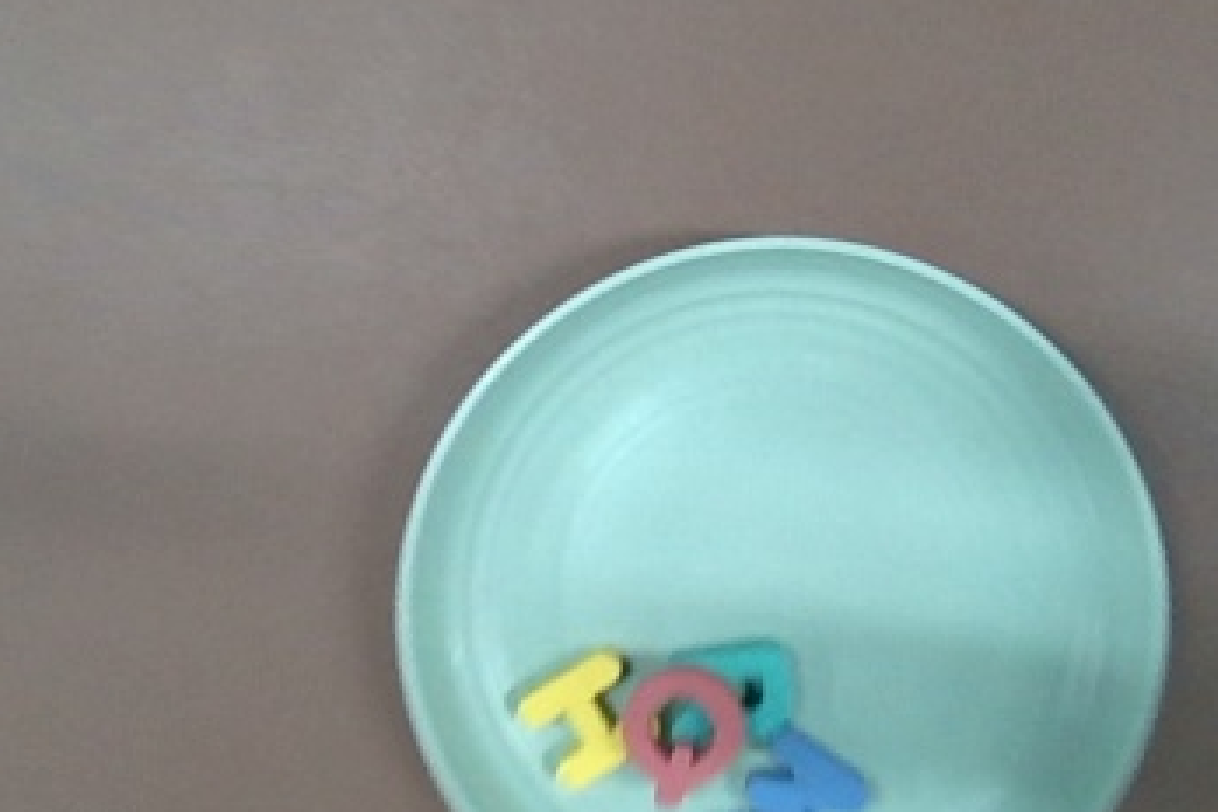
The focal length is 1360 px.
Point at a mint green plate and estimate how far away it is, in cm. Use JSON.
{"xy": [817, 449], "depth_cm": 37.0}
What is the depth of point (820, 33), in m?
0.363
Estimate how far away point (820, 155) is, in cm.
36.6
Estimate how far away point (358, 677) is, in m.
0.386
